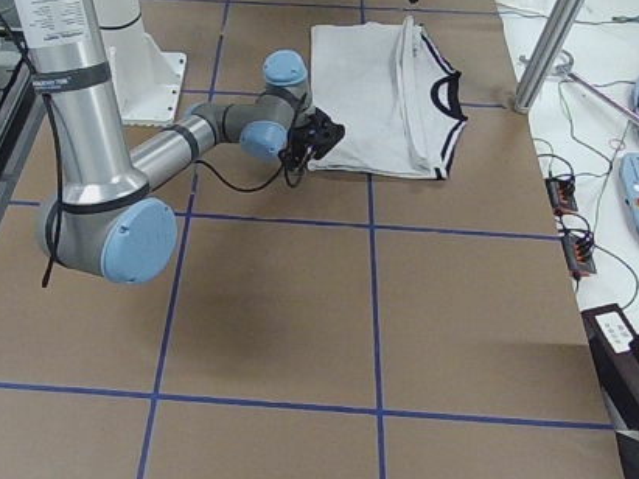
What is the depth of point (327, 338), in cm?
108.9
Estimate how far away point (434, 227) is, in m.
1.240
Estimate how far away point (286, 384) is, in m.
1.034
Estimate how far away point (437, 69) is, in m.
1.539
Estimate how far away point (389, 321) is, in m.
1.114
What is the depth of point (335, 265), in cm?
118.6
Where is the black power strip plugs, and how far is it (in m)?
(579, 249), 1.289 m
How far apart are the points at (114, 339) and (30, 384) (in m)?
0.164
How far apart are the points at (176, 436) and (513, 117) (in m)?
1.096
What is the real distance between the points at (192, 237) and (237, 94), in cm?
45.7
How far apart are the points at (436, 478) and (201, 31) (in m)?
1.289
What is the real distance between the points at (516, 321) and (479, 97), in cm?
64.3
